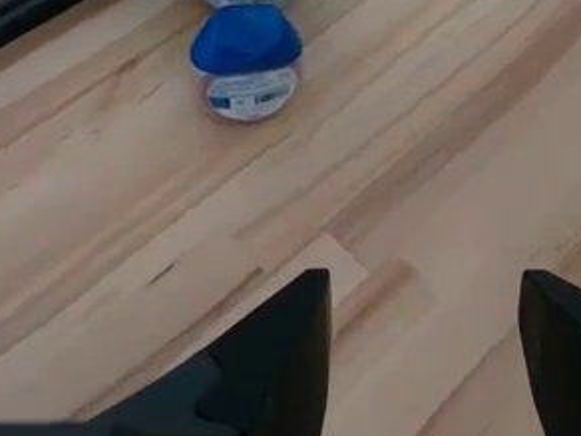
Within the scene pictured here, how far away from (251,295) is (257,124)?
126 mm

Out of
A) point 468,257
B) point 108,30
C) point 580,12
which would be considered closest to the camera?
point 468,257

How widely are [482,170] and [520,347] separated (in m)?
0.133

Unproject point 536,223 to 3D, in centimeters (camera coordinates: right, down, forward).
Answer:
(18.3, 0.5, 46.2)

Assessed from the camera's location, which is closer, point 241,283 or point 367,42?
point 241,283

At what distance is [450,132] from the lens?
483 millimetres

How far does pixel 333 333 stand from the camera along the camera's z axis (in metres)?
0.426

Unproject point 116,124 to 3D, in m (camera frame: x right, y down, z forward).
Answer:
(-0.119, -0.066, 0.464)

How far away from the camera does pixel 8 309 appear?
418 mm

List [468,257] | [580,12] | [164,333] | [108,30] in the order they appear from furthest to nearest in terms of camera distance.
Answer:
1. [580,12]
2. [108,30]
3. [468,257]
4. [164,333]

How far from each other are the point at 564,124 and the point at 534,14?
0.352 feet

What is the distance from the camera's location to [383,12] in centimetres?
51.7

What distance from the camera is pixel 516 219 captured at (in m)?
0.462

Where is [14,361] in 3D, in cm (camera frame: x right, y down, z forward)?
(-16.1, 8.4, 40.8)

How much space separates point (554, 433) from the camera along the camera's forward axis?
0.292 ft

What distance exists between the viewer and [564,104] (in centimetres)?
50.0

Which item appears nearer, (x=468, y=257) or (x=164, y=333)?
(x=164, y=333)

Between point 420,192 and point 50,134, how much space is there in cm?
26.0

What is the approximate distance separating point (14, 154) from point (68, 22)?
109mm

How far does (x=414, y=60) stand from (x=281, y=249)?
0.190 m

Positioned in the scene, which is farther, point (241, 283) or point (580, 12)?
point (580, 12)

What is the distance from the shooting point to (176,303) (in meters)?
0.425

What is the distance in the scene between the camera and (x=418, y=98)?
0.492 m
